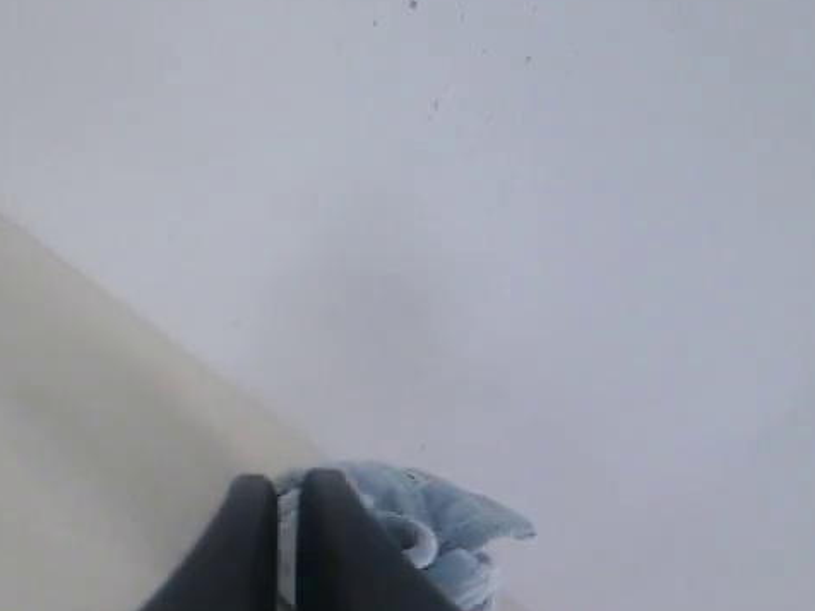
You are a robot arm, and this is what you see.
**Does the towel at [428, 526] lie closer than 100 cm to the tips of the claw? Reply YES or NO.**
YES.

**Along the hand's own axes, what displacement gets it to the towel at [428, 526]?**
9.1 cm to the right, 23.1 cm down, 37.4 cm forward.

